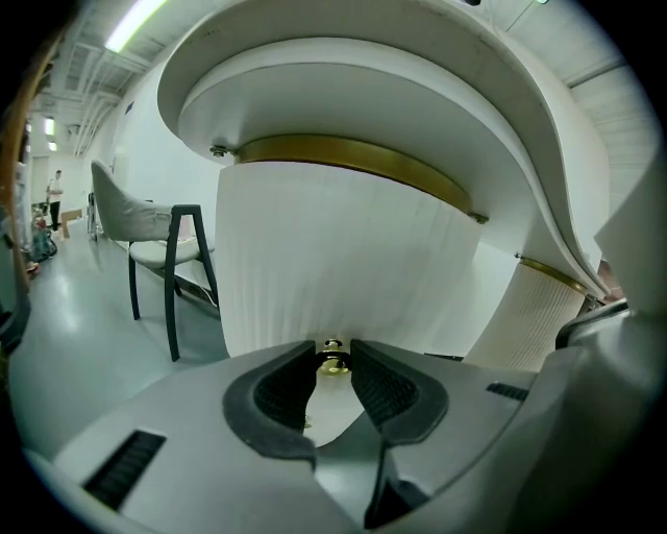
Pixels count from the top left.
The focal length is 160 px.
[request] How much distance separates the camera from point (199, 298)?
1: 49.8 cm
2: 181.1 cm
3: 345.3 cm
4: 94.9 cm
[reply] 4
[request] How much distance separates the camera from the knob @ (334, 364)?
1: 10.3 cm
2: 6.3 cm
[reply] 1
[request] How much distance separates the camera from point (189, 311)?
1: 29.9 cm
2: 80.0 cm
3: 48.9 cm
4: 18.3 cm
[reply] 2
[request] How much distance separates the camera from point (469, 326)?
1: 515.5 cm
2: 72.0 cm
3: 267.5 cm
4: 138.8 cm
[reply] 2
[request] How much distance separates the camera from point (311, 236)?
1: 10.6 cm
2: 36.3 cm
3: 19.6 cm
4: 67.2 cm
[reply] 1
[request] How much distance separates the camera from point (192, 268)?
1: 221.8 cm
2: 88.4 cm
3: 55.8 cm
4: 140.0 cm
[reply] 2
[request] Nearer to camera: point (321, 217), or point (194, 270)?
1: point (194, 270)
2: point (321, 217)
[reply] 2
